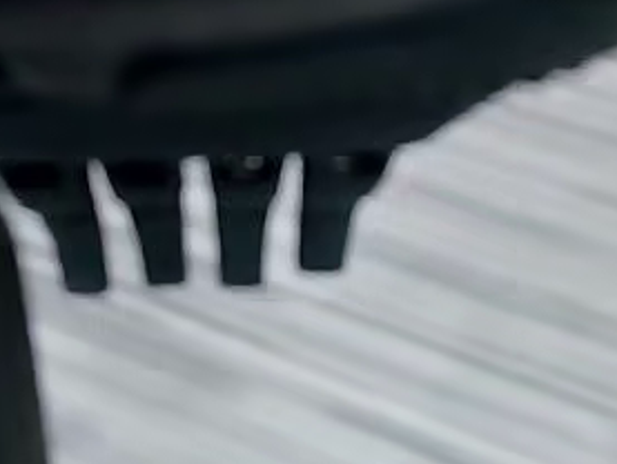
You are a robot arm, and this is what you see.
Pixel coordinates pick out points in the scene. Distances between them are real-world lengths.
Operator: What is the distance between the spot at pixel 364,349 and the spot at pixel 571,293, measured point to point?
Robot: about 20.3 centimeters
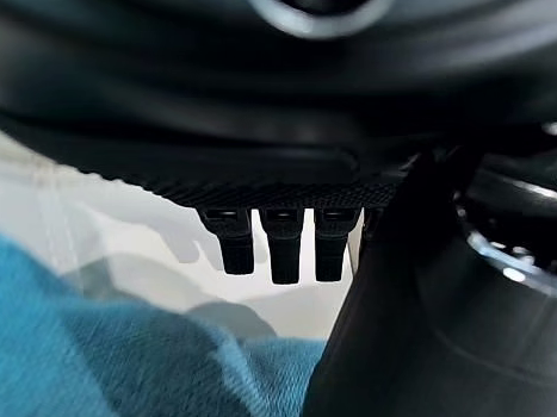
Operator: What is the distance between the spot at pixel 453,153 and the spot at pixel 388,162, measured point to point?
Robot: about 1.2 centimeters
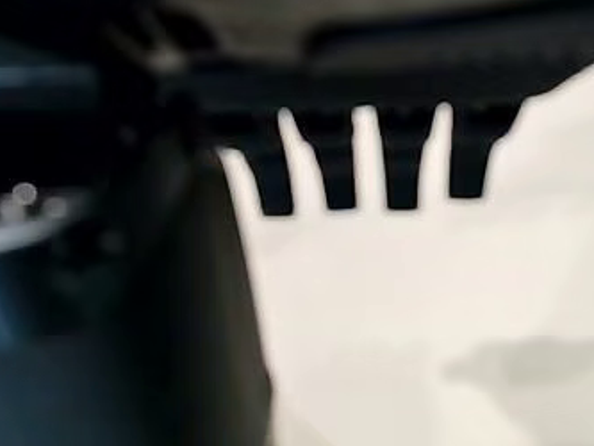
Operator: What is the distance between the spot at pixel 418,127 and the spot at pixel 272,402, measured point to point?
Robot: about 6.8 centimeters
